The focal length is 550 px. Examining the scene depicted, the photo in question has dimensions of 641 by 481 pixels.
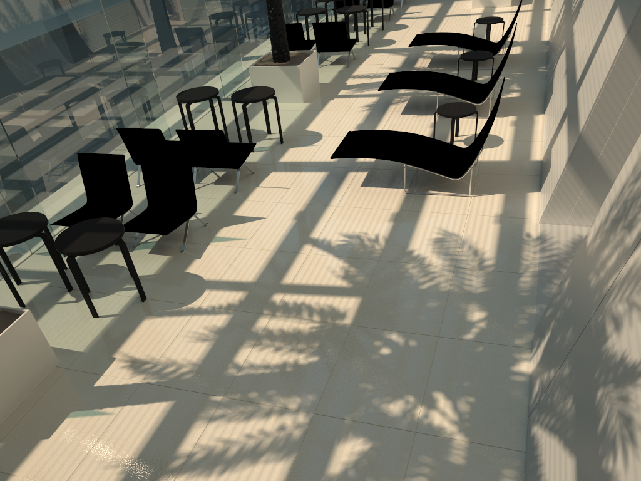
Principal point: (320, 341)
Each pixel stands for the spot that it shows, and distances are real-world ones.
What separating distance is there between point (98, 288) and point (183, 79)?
5.09m

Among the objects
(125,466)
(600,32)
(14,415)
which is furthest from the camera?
(600,32)

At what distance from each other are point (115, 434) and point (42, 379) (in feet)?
3.71

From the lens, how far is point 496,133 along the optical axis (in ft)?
27.1

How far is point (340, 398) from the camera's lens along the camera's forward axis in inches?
178

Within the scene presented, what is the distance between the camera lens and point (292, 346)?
5071mm

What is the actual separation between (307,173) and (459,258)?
9.95 feet

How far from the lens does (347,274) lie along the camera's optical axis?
5.85 metres

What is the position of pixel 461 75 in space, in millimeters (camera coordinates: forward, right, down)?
(10476, 2710, -5116)

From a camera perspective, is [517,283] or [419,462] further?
[517,283]

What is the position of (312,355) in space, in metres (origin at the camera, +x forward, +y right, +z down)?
(4.95, -0.07, 0.12)

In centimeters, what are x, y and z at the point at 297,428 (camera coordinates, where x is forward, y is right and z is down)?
(432, -19, 69)

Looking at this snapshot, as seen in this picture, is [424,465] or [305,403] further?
[305,403]

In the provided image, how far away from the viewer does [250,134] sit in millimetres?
8439

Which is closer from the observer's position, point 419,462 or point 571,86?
point 419,462

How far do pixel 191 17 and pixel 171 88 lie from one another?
141 cm

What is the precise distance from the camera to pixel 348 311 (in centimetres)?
537

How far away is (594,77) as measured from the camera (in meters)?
5.62

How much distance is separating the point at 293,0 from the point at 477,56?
5.96m

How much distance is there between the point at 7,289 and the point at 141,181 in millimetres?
2796

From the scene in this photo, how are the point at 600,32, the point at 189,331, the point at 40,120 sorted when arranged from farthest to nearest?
the point at 40,120, the point at 600,32, the point at 189,331

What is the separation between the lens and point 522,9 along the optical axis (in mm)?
13993

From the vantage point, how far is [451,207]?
6.71 m
